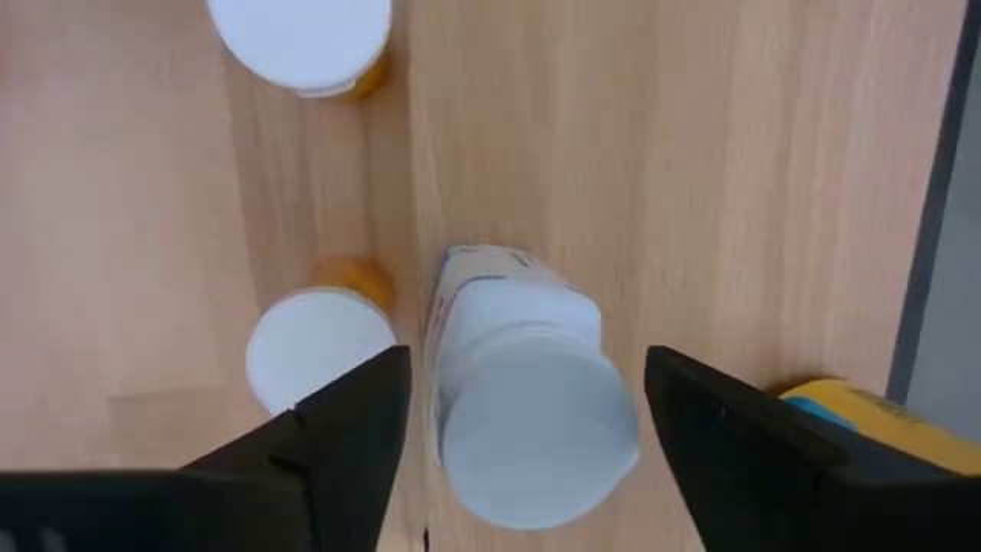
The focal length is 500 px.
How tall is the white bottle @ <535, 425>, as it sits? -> around 8.5 cm
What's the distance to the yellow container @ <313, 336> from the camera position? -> around 14.5 cm
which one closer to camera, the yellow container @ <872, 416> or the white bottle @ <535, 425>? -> the white bottle
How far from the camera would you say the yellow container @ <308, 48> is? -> around 12.8 cm
